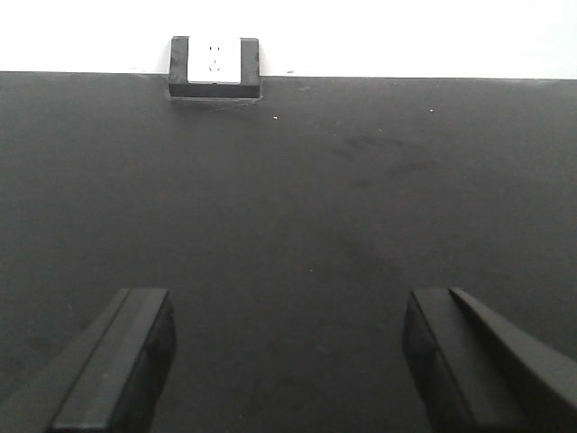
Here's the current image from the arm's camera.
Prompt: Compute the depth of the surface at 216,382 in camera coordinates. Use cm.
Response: Looks like 36.0 centimeters.

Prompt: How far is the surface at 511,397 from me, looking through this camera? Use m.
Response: Estimated at 0.080 meters.

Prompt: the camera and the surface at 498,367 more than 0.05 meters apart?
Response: Yes

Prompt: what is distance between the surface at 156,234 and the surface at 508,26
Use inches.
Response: About 27.0 inches.

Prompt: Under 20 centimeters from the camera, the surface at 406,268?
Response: No

